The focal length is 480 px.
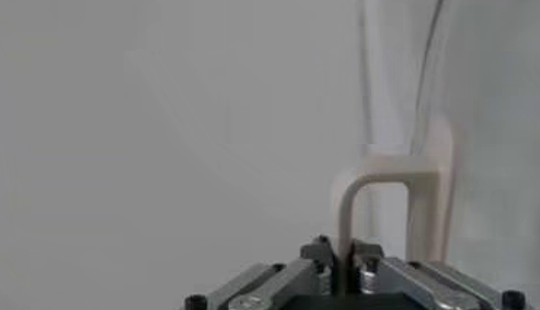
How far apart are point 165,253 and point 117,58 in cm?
25.6

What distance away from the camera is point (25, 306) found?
65.5 centimetres

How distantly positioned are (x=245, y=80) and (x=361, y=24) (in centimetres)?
16.2

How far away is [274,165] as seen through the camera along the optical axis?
62.7 cm

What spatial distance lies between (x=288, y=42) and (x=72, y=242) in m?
0.375

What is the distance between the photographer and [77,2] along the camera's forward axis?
0.579m

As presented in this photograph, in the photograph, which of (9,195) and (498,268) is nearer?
(498,268)

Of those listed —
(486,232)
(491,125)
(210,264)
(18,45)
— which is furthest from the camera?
(210,264)

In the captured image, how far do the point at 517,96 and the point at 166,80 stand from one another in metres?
0.445

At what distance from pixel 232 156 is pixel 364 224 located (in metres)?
0.216

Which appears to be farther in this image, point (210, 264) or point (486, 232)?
point (210, 264)

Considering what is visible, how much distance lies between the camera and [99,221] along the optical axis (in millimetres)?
635

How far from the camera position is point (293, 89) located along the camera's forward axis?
0.607m

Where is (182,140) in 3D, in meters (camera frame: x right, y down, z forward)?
(-0.109, -0.019, 0.617)

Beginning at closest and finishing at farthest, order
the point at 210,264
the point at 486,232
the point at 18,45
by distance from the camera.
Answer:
the point at 486,232 → the point at 18,45 → the point at 210,264

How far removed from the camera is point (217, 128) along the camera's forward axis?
615 mm

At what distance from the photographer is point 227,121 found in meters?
0.613

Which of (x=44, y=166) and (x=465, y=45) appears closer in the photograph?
(x=465, y=45)

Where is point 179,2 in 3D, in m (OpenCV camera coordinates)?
(-0.107, -0.184, 0.582)

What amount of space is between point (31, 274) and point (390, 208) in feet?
1.525

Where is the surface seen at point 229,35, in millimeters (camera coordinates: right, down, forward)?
(-49, -146, 591)

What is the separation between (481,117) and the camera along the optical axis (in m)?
0.287

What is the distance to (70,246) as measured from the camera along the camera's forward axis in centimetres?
64.0
